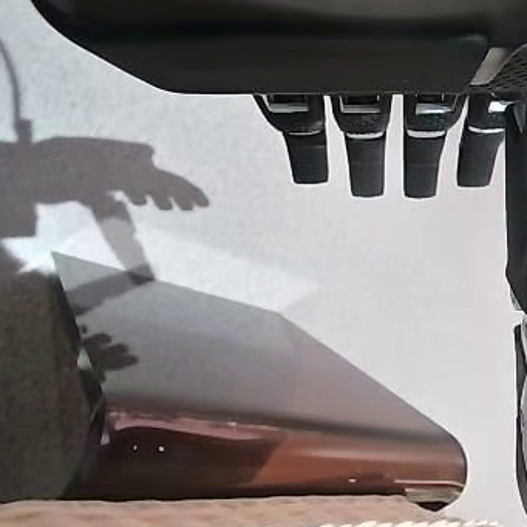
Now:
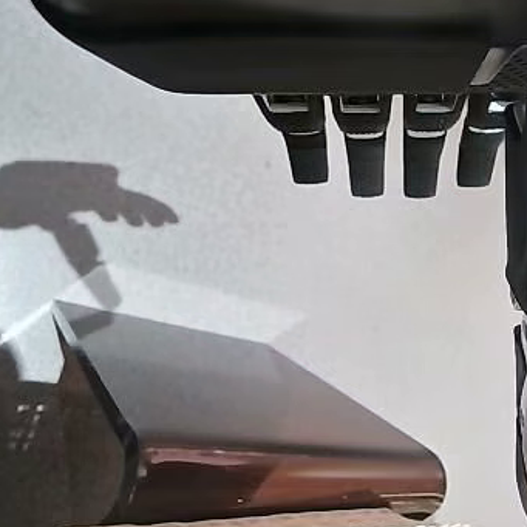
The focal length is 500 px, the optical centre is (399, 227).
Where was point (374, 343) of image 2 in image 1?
[390, 319]
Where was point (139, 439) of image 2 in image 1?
[108, 404]
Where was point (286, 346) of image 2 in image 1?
[299, 316]
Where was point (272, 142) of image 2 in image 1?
hidden
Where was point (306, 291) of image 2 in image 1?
[321, 259]
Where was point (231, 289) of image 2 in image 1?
[241, 252]
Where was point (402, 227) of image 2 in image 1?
[425, 199]
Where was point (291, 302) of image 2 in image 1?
[304, 269]
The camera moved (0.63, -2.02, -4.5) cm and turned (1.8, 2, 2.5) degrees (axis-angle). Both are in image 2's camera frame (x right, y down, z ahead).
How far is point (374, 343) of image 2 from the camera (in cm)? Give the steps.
Same point in image 1: (390, 319)
Lens distortion: small
Corrected for the turn = (390, 319) rotated by (-1.8, -2, -2.5) degrees = (377, 336)
Disparity in y = 336 - 343 = -7 px, too small to triangulate
Depth ~ 73.1 cm
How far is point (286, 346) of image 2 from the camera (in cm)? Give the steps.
Same point in image 1: (299, 316)
Lens distortion: small
Corrected for the turn = (299, 316) rotated by (-1.8, -2, -2.5) degrees = (284, 338)
Disparity in y = 338 - 346 = -8 px, too small to triangulate
Depth ~ 63.4 cm
